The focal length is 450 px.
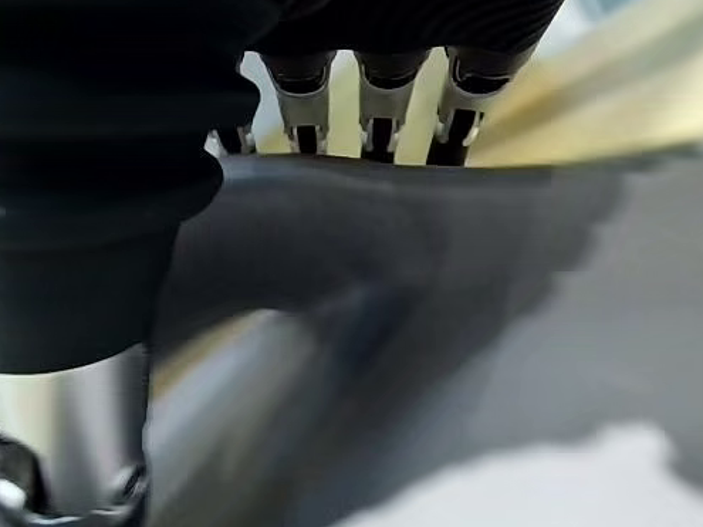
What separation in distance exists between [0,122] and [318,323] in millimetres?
89

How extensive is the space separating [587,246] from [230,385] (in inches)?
4.26

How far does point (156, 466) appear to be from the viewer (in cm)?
10.4

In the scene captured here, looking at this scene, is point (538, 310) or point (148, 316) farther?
point (538, 310)

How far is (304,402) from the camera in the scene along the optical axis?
0.117 metres

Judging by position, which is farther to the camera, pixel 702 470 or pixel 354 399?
pixel 354 399

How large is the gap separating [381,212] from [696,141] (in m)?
0.112

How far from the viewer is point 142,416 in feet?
0.238

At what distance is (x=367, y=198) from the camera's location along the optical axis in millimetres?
112

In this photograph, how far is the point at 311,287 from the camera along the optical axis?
117 millimetres

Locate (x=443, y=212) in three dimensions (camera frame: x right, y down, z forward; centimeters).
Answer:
(2.6, -1.4, 12.5)

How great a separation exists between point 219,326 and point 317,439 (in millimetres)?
38

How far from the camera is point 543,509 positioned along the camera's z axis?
0.295 ft

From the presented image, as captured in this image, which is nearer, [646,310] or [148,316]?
[148,316]

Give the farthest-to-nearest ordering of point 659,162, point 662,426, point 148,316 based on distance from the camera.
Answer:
point 659,162
point 662,426
point 148,316

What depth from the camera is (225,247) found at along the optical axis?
100mm

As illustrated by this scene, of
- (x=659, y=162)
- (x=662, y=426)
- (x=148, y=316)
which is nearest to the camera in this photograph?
(x=148, y=316)

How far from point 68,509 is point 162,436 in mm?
41

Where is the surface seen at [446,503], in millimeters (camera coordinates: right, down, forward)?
(21, 52, 97)

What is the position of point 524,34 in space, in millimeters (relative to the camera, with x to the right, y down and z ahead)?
(31, -42, 83)

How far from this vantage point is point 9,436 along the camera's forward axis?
61 millimetres

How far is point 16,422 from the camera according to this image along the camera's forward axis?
0.061 metres

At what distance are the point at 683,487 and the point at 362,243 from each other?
0.271ft
